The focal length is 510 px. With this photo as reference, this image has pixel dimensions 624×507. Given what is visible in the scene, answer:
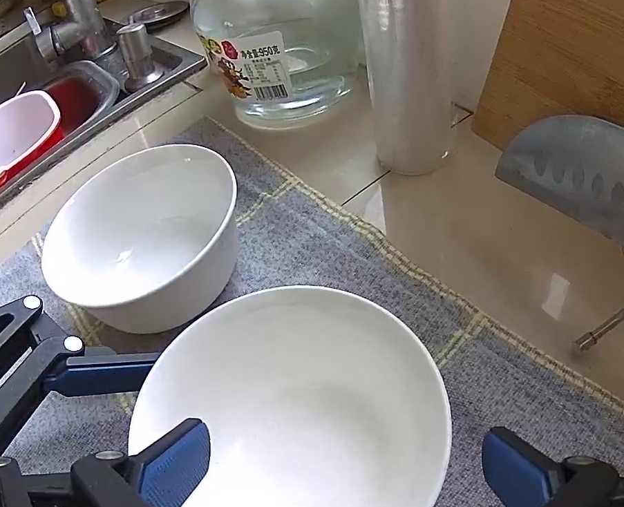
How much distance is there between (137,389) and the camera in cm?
18.9

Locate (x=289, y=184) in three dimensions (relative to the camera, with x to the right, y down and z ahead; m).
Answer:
(-0.014, -0.043, 0.317)

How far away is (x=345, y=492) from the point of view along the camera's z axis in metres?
0.170

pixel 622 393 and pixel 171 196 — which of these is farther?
pixel 171 196

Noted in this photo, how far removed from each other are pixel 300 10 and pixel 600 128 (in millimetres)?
199

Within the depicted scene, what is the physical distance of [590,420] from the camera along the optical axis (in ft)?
0.613

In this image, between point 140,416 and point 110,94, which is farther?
point 110,94

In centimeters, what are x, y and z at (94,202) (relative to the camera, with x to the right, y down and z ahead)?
(-12.6, -3.1, 27.9)

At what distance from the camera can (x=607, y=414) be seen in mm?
187

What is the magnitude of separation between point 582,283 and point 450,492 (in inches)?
4.94

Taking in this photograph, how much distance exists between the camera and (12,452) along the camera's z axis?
22.8cm

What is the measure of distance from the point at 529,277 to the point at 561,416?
0.077m

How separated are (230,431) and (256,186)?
0.168 m

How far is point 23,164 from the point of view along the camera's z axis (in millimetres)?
426

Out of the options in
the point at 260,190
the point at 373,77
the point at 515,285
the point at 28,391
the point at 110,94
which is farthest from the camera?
the point at 110,94

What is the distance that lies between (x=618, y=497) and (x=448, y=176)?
24.9cm

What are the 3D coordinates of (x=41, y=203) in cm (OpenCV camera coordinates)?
(-21.7, -4.5, 37.4)

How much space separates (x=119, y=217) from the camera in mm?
289

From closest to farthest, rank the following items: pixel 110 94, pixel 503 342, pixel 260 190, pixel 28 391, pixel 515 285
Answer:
1. pixel 28 391
2. pixel 503 342
3. pixel 515 285
4. pixel 260 190
5. pixel 110 94

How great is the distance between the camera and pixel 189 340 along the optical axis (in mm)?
192

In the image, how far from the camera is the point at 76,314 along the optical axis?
0.931 ft

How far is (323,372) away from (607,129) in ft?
0.487

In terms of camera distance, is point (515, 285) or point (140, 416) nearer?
point (140, 416)
